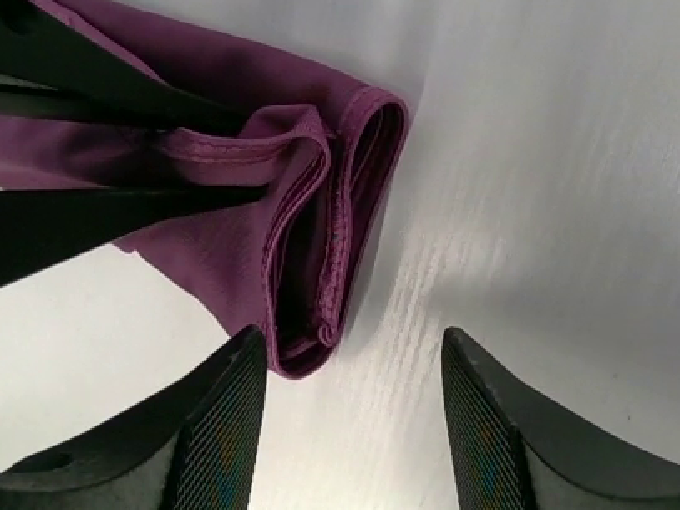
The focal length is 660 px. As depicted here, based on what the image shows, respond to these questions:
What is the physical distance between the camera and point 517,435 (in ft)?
0.279

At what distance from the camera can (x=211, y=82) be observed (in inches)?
7.44

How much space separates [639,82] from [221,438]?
10.5 centimetres

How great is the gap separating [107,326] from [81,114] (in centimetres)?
12.4

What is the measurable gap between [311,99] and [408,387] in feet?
0.260

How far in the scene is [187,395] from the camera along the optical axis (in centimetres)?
10.2

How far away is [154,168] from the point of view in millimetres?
174

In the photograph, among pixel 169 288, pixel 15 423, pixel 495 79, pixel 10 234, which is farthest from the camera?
pixel 15 423

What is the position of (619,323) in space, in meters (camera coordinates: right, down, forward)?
(0.059, 0.015, 0.137)

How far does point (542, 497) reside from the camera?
6.7cm

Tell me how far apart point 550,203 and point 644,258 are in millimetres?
23

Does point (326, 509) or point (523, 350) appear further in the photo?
point (326, 509)

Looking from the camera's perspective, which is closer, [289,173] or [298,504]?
[289,173]

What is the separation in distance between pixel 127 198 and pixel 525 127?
0.091 metres

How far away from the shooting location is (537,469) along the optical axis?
73mm

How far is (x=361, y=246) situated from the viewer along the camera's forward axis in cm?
17.4

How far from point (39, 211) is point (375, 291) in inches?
3.35

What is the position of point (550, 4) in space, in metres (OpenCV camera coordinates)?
(0.046, -0.054, 0.140)

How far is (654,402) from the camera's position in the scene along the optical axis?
134mm

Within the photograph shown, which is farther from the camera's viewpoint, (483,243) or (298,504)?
(298,504)

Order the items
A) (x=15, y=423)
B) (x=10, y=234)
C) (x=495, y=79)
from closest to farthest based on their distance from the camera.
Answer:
(x=10, y=234) < (x=495, y=79) < (x=15, y=423)

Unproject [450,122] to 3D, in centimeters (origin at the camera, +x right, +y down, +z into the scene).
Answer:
(2.7, -3.2, 15.8)

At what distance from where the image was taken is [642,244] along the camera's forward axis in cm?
13.2
